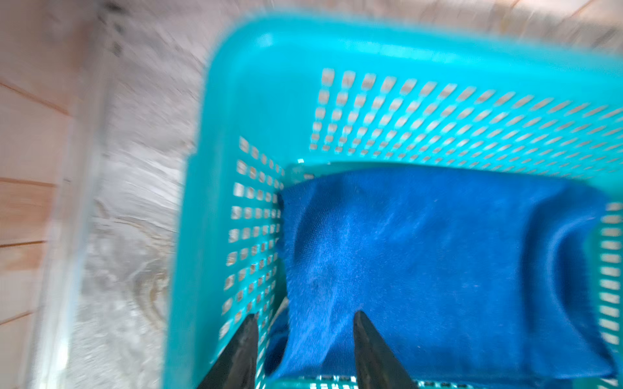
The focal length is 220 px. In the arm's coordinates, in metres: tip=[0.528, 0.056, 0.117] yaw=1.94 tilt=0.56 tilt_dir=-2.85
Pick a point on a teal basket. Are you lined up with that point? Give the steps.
Teal basket: pixel (329, 96)
Spot straight below the gripper: (298, 283)
Error right in the image ≈ 0.013 m
Error up in the image ≈ 0.098 m
Image right, in the arm's axes = (cos(yaw), sin(yaw)) = (cos(1.94), sin(1.94)) = (-0.361, 0.933)
Image up, in the arm's axes = (-sin(yaw), cos(yaw)) = (-0.933, -0.361)
Move = error right × image right + error up × image up = 0.013 × (-0.361, 0.933) + 0.098 × (-0.933, -0.361) = (-0.096, -0.023) m
Goal = tip + move = (0.528, 0.056) + (-0.096, -0.023) = (0.432, 0.033) m
Length of the move = √((-0.096)² + (-0.023)²) = 0.099 m
Lined up (within 0.02 m)? 0.099 ≥ 0.02, so no
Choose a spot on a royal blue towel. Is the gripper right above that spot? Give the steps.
Royal blue towel: pixel (448, 250)
Spot straight below the gripper: (298, 283)
Error right in the image ≈ 0.118 m
Error up in the image ≈ 0.021 m
Image right, in the arm's axes = (cos(yaw), sin(yaw)) = (cos(1.94), sin(1.94)) = (-0.361, 0.933)
Image up, in the arm's axes = (-sin(yaw), cos(yaw)) = (-0.933, -0.361)
Move = error right × image right + error up × image up = 0.118 × (-0.361, 0.933) + 0.021 × (-0.933, -0.361) = (-0.062, 0.103) m
Goal = tip + move = (0.528, 0.056) + (-0.062, 0.103) = (0.466, 0.159) m
Length of the move = √((-0.062)² + 0.103²) = 0.120 m
Lined up (within 0.02 m)? 0.120 ≥ 0.02, so no
